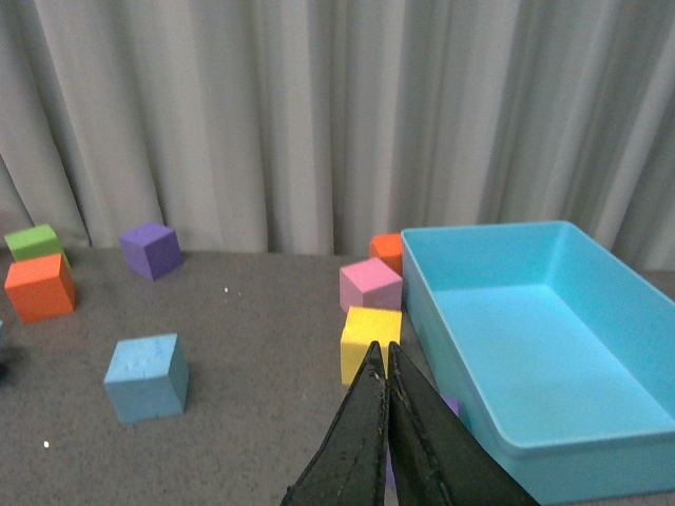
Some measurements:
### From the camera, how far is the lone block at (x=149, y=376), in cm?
38.6 centimetres

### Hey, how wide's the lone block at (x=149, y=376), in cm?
8.1 centimetres

